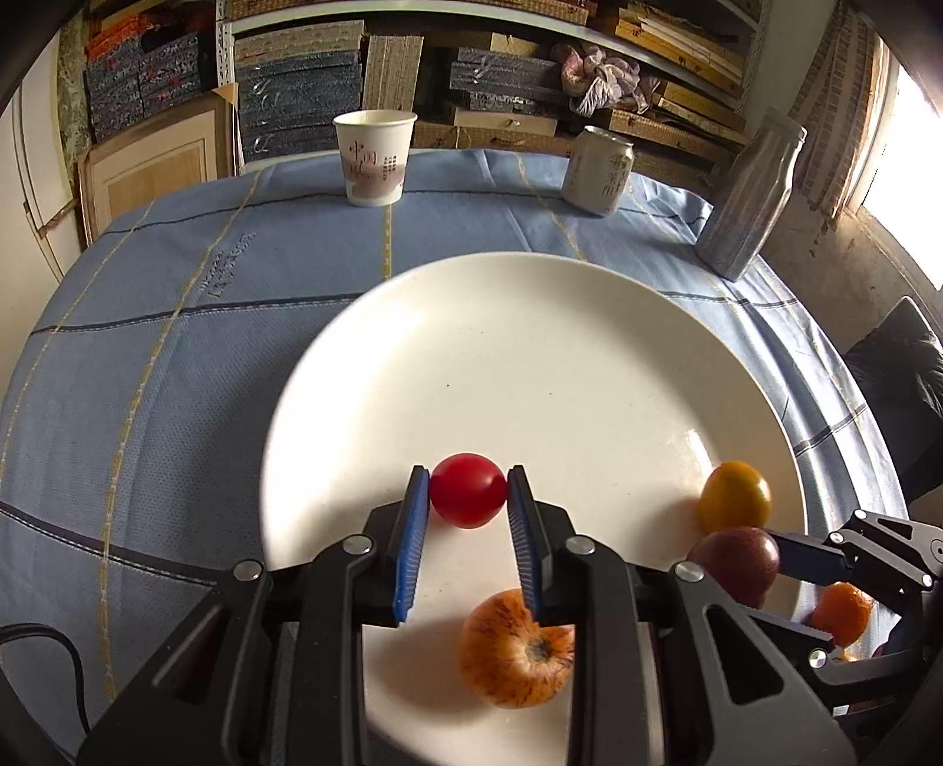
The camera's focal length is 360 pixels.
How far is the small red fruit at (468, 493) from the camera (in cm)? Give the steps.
True span: about 2.7 cm
Endpoints: (468, 452), (468, 528)
Span in the image = 528 - 452 = 76 px
Depth = focal length * true span / span in the image = 360 * 2.7 / 76 = 12.8 cm
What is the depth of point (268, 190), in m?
0.301
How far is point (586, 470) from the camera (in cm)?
15.7
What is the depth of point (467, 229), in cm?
28.2
